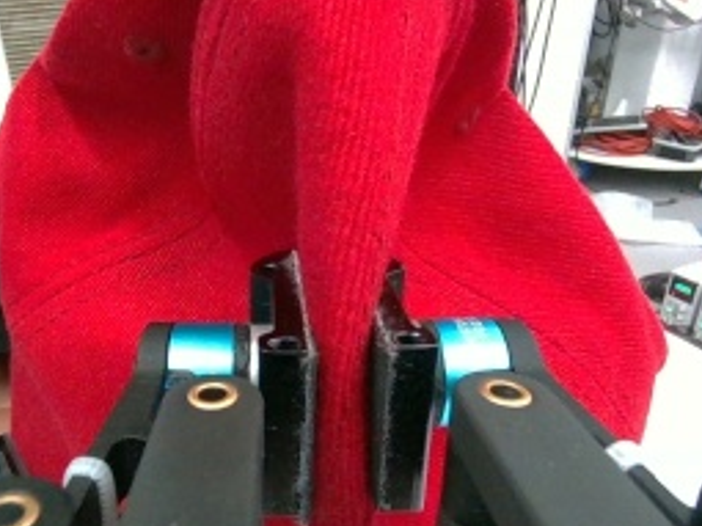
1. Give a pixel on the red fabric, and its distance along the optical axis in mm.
337,196, 90 millimetres
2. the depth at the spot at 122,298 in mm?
About 125 millimetres.
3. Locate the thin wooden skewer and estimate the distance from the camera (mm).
Thin wooden skewer not visible.
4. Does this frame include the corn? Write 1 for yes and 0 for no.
0
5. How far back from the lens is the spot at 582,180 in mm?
About 2949 millimetres.
